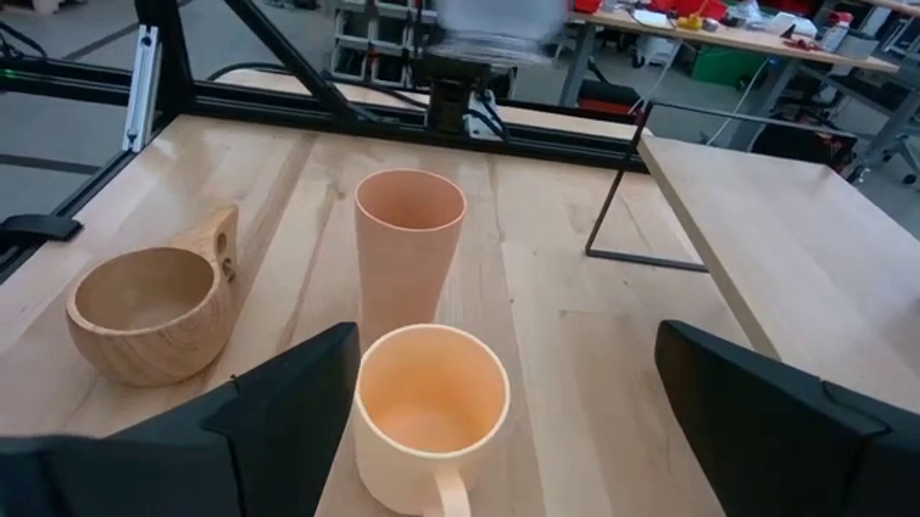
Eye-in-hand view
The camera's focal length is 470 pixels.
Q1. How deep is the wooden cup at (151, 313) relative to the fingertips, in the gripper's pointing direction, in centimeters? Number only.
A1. 22.1

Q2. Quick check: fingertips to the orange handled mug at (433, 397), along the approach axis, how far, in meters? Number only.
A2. 0.168

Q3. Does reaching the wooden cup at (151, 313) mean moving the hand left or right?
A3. left

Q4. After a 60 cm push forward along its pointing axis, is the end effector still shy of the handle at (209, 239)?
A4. No

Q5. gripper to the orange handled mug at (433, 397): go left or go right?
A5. left

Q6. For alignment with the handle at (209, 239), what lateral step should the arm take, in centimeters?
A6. left 20.4

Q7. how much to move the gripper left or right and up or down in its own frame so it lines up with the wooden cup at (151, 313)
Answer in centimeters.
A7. left 25.0 and down 10.6

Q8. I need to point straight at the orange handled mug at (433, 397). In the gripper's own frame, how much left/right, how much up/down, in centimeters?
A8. left 3.1 and down 14.2

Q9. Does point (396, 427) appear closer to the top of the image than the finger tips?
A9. No

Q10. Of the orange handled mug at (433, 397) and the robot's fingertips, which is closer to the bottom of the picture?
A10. The orange handled mug at (433, 397)

